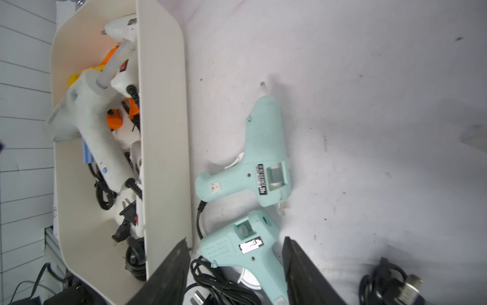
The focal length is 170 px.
Question: For this image, determine the depth of the mint-green hot melt glue gun at (259,174).
Answer: 16.4 cm

Question: Relative to the gripper, how far over to the left or right is the mint-green hot melt glue gun at (259,174)?
Answer: Right 2.0 cm

